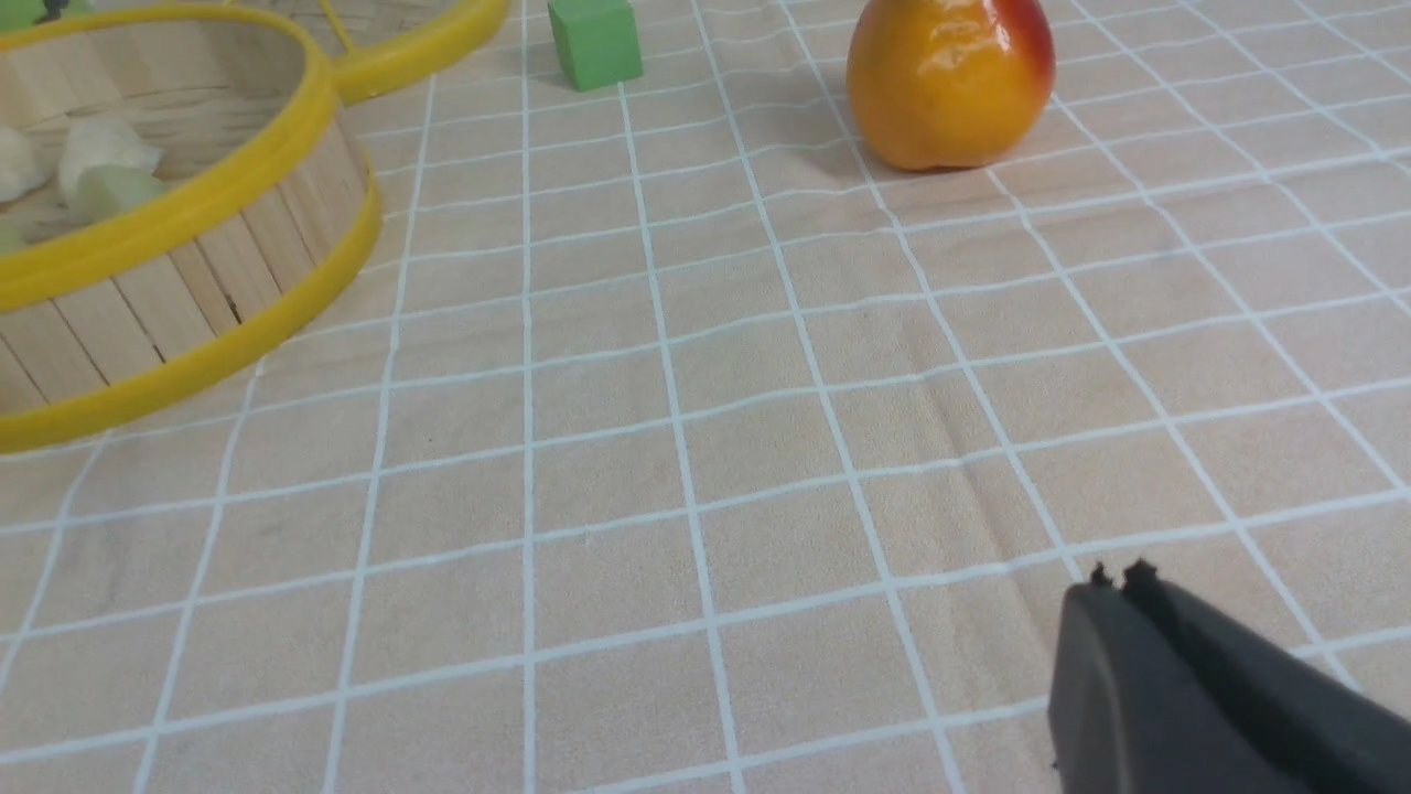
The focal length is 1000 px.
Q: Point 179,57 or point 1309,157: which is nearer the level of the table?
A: Point 1309,157
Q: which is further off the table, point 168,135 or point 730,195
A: Point 168,135
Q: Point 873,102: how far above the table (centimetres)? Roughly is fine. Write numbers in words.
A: Four centimetres
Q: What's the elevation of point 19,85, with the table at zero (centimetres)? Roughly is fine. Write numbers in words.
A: Five centimetres
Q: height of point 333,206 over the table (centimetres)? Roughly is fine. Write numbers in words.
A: Three centimetres
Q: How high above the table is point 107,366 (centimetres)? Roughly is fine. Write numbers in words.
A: Two centimetres
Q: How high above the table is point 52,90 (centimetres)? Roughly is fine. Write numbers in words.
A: Four centimetres
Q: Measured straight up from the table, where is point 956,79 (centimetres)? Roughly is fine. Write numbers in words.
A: Five centimetres
